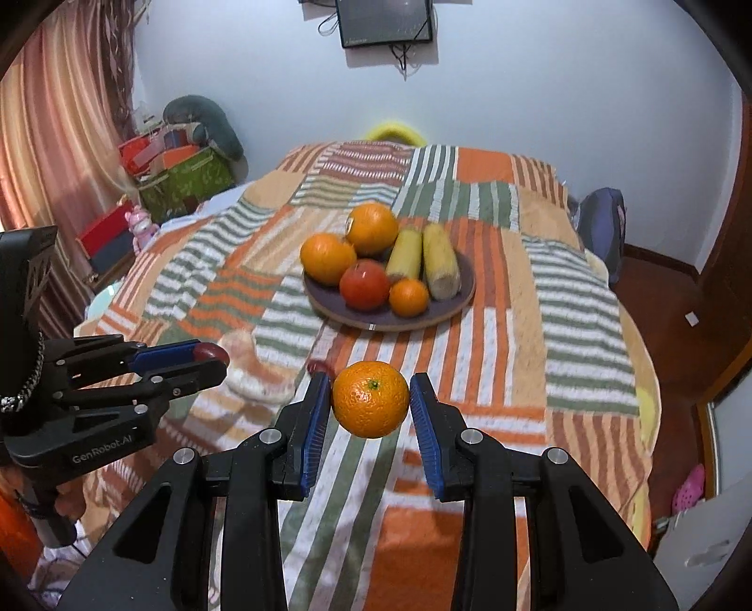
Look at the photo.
The red tomato-like fruit seen at <364, 285> — depth?
=> 10.6 inches.
Would a 2.4 inches slot accommodate the red tomato-like fruit seen at <364, 285> widthwise? Write 1 for yes and 0 for no.
=> 1
The striped patchwork blanket seen at <544, 361> or the plate seen at <327, 300>: which one is nearer the camera?
=> The striped patchwork blanket.
